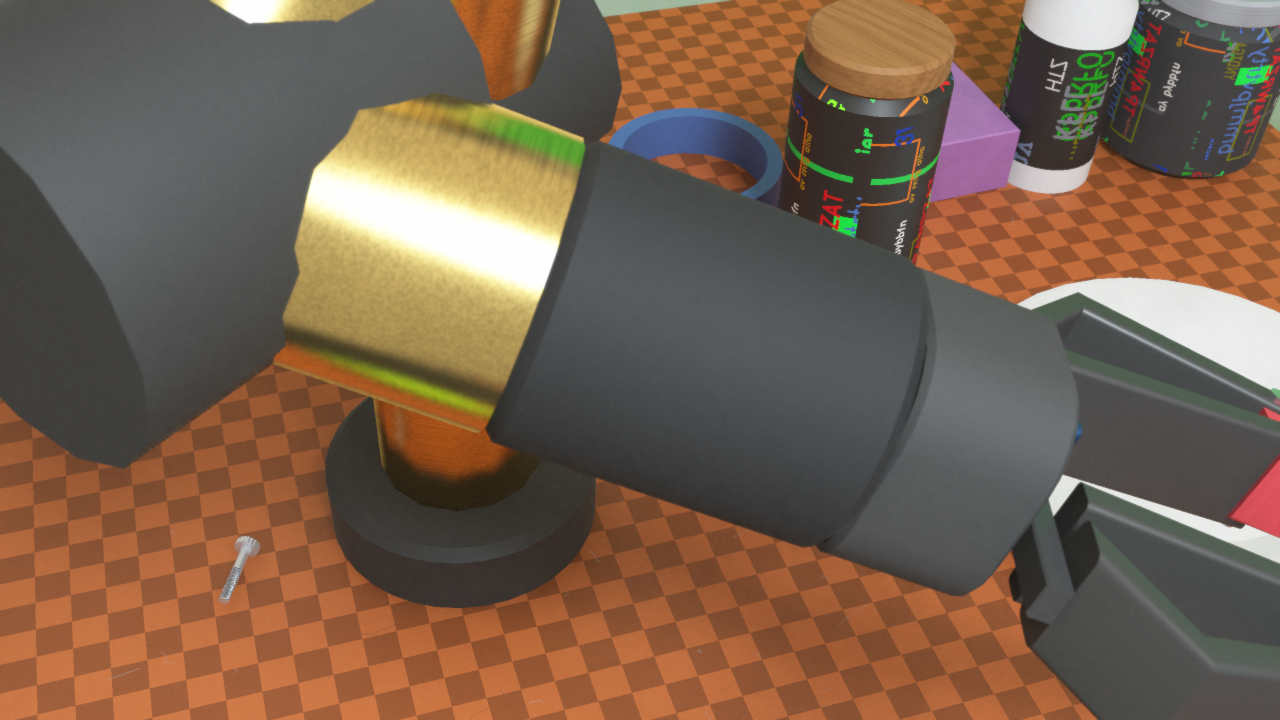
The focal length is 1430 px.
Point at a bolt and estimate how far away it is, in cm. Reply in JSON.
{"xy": [244, 552], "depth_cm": 56.2}
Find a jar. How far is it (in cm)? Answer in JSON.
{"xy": [868, 120], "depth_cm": 58.9}
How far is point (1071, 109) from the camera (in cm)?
73.3
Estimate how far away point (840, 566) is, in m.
0.576
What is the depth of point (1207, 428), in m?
0.328
